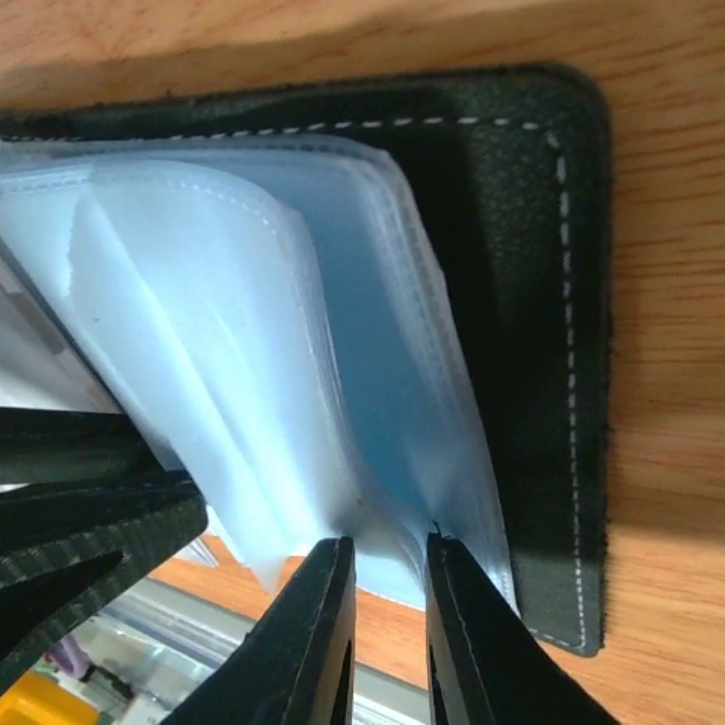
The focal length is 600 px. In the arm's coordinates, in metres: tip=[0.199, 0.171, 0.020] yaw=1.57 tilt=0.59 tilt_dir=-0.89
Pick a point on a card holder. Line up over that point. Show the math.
Card holder: at (502, 150)
Spot straight below the gripper: (396, 555)
Offset right in the picture ≈ 0.006 m
Offset up in the picture ≈ 0.068 m
Picture right, in the arm's axes = (cos(yaw), sin(yaw)) = (cos(1.57), sin(1.57)) = (0.001, 1.000)
Picture up, in the arm's axes = (-sin(yaw), cos(yaw)) = (-1.000, 0.001)
Move = offset right × picture right + offset up × picture up = 0.006 × (0.001, 1.000) + 0.068 × (-1.000, 0.001) = (-0.068, 0.006) m
Target = tip + move = (0.199, 0.171) + (-0.068, 0.006) = (0.131, 0.177) m
Length of the move = √((-0.068)² + 0.006²) = 0.068 m
Lined up to begin with (within 0.02 m)? 0.068 ≥ 0.02, so no
